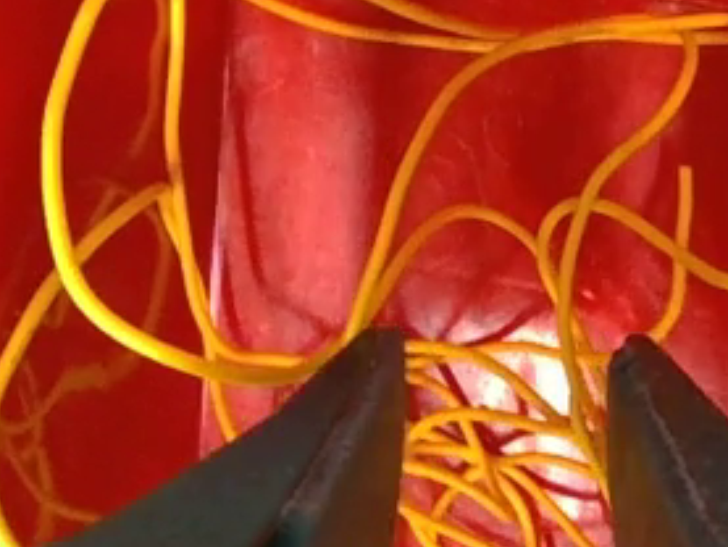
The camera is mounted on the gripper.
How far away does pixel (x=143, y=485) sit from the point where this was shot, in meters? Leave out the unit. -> 0.179
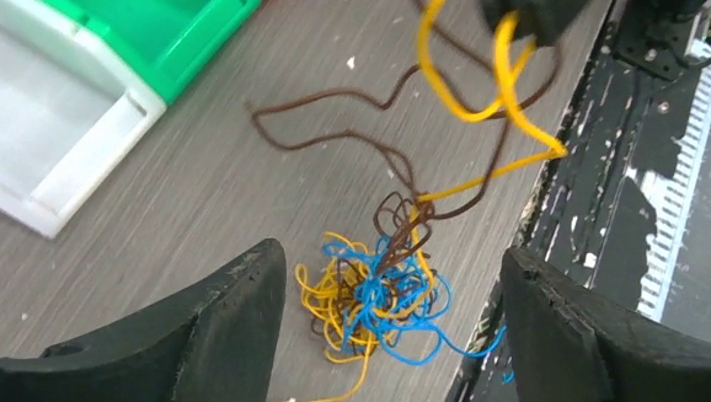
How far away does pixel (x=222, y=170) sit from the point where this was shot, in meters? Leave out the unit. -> 0.423
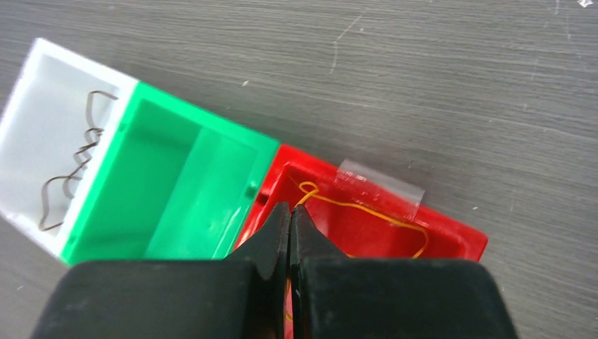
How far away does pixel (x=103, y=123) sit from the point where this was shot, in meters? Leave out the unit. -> 0.297
